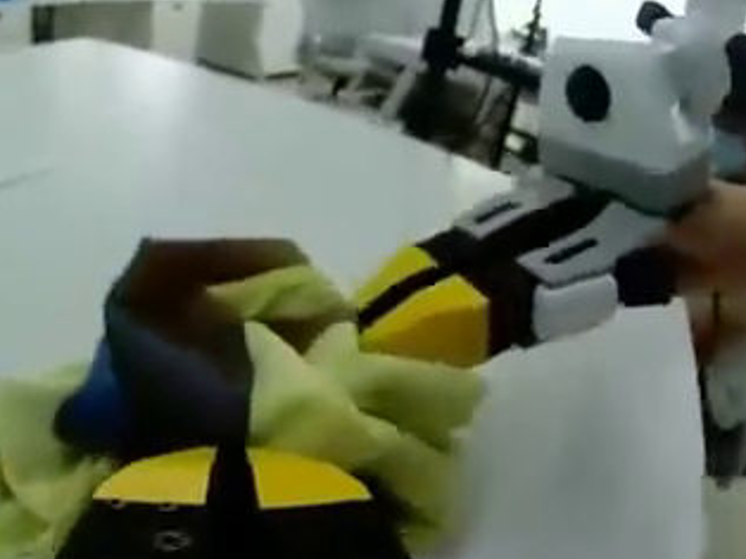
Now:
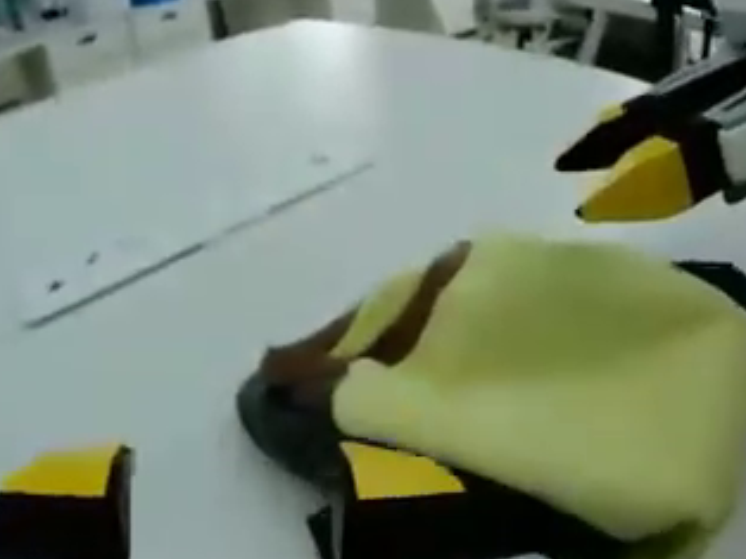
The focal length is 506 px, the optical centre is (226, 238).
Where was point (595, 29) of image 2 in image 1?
[402, 84]
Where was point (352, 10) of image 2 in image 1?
[173, 37]
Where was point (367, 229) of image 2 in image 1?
[12, 221]
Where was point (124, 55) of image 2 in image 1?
out of view
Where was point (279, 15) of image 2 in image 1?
[102, 30]
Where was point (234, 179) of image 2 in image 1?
out of view
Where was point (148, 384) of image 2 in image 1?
out of view
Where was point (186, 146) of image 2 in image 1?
out of view
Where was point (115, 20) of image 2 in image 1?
out of view
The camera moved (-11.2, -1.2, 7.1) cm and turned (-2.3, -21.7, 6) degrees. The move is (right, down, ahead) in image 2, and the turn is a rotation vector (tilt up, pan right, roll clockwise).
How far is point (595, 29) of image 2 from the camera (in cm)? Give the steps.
Match in image 1: (402, 84)
Lens distortion: too large to triangulate
Depth ≈ 147.5 cm
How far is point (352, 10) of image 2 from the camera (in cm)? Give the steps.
Match in image 1: (173, 37)
Lens distortion: too large to triangulate
Depth ≈ 270.8 cm
